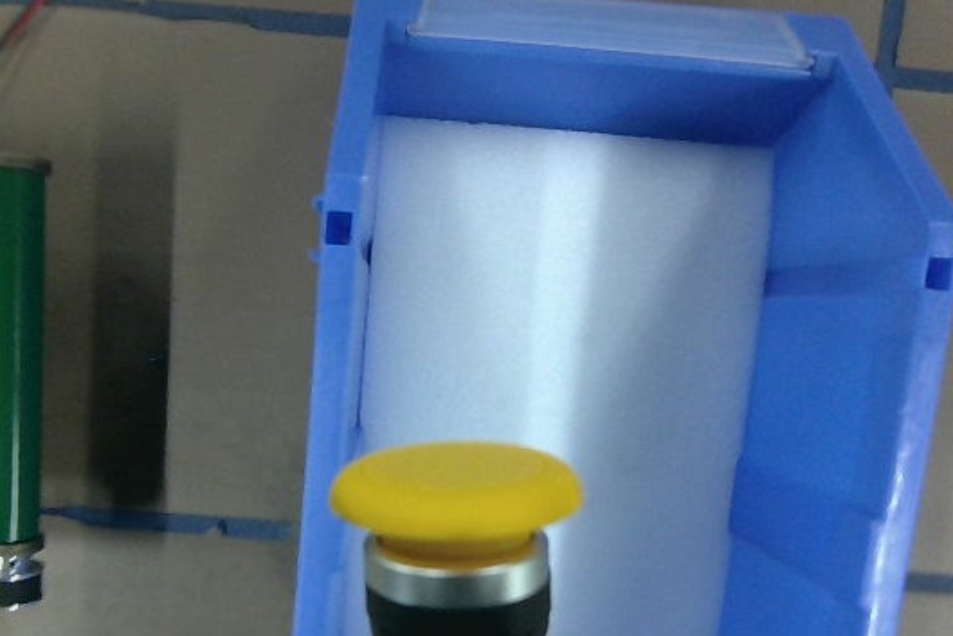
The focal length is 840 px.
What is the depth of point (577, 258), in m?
0.367
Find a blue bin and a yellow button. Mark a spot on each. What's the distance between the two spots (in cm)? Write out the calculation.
Blue bin: at (865, 224), depth ≈ 30.0 cm
Yellow button: at (436, 501), depth ≈ 13.9 cm
Difference in the image plane ≈ 18.3 cm
Depth difference = 30.0 - 13.9 = 16.1 cm
Distance = √(difference in the image plane² + depth difference²) = √(18.3² + 16.1²) = 24.4 cm
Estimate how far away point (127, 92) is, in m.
0.387
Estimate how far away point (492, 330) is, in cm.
37.1
